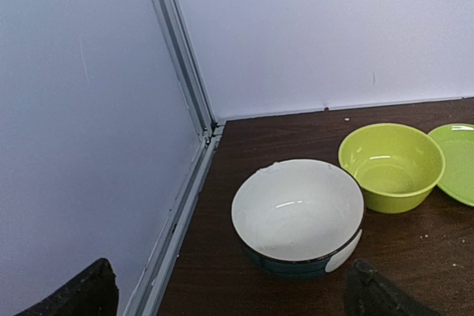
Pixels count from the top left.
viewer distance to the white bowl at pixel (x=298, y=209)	10.3 inches
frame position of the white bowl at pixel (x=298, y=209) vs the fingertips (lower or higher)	higher
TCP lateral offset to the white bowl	2.7 inches to the right
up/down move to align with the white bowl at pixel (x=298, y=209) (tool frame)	3.5 inches down
